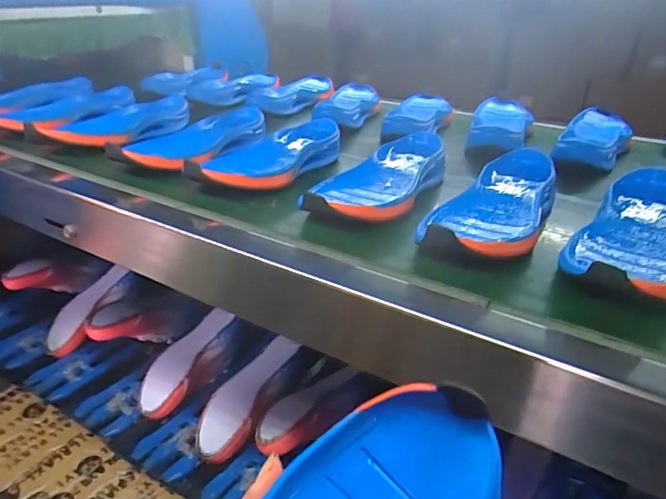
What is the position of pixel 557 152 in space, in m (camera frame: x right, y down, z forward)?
(0.299, -0.130, 0.658)

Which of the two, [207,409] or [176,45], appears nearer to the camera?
[207,409]

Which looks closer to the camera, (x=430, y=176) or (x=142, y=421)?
(x=430, y=176)

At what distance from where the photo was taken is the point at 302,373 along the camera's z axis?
801 mm

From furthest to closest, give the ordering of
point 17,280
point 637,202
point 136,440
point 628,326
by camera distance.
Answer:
point 17,280 > point 136,440 > point 637,202 > point 628,326

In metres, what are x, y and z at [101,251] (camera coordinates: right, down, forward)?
(-0.278, 0.003, 0.592)

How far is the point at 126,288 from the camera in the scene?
101.0cm

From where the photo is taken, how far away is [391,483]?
0.24 metres

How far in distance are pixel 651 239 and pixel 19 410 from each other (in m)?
0.88

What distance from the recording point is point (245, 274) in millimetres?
470

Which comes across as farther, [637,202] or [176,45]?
[176,45]

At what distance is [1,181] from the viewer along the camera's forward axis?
25.34 inches

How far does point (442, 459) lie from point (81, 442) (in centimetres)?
66.0

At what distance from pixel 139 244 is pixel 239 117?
1.001ft

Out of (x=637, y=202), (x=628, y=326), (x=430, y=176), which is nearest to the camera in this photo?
(x=628, y=326)

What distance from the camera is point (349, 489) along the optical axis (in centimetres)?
25.1

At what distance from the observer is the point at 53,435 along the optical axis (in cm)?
72.5

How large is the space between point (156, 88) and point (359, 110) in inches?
16.40

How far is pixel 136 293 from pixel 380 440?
856mm

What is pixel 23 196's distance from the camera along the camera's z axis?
631mm

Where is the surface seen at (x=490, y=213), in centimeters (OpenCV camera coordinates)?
(16.4, -3.7, 51.5)

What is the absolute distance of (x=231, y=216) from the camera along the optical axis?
21.12 inches

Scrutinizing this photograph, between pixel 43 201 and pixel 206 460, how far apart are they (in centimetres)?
42.9
